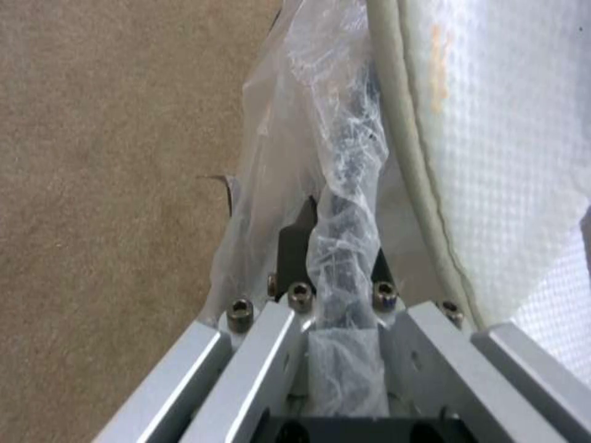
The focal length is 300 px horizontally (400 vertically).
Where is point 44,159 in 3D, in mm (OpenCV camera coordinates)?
(-286, -54, 334)

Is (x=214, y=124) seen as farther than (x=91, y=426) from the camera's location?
Yes

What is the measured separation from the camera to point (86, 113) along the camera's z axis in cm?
36.3

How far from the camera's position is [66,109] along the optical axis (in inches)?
13.99

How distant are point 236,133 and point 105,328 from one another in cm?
24.8

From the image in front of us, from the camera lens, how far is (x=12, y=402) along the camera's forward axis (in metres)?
0.275

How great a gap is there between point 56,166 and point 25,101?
0.230 ft

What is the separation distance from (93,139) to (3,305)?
160 mm

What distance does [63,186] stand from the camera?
0.334m

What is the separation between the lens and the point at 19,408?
27.6cm

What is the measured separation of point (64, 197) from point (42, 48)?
0.152 metres

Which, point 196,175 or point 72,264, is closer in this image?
point 72,264

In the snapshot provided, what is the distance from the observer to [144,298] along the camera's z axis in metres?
0.338

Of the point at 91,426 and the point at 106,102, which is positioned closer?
the point at 91,426

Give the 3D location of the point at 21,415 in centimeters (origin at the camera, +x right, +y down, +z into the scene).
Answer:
(-25.7, 13.6, 27.6)

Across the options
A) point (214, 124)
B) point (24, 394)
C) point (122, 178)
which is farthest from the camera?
point (214, 124)

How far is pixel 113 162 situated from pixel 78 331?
151mm

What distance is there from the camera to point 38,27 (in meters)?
0.367

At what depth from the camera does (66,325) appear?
0.305 m

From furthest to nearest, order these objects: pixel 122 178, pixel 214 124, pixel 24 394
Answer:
pixel 214 124, pixel 122 178, pixel 24 394

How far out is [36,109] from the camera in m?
0.343

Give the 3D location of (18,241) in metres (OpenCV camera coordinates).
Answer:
(-0.290, 0.015, 0.306)

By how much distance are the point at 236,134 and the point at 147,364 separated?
252mm
